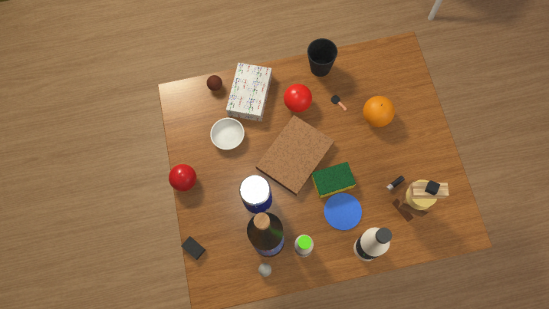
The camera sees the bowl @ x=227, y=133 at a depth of 1.22 metres.
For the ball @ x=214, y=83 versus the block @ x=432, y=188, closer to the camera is the block.
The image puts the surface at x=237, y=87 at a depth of 1.22 metres.
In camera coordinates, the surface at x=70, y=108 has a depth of 2.19 metres.
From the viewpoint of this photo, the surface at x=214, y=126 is 1.20 metres away.
